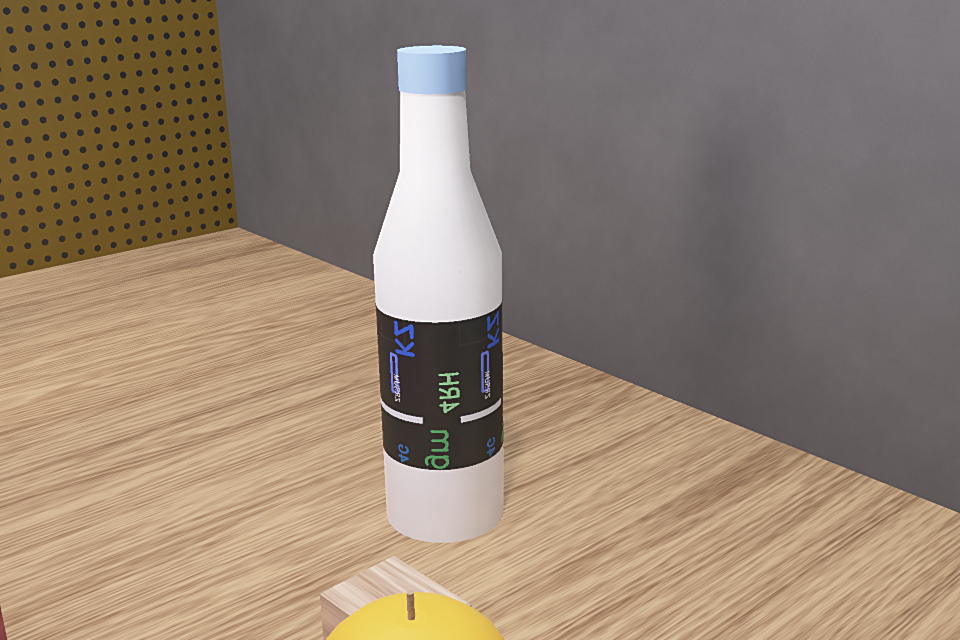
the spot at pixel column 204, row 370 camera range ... 71.9 centimeters.
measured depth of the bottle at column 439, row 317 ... 47.5 centimeters.
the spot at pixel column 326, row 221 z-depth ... 92.6 centimeters.
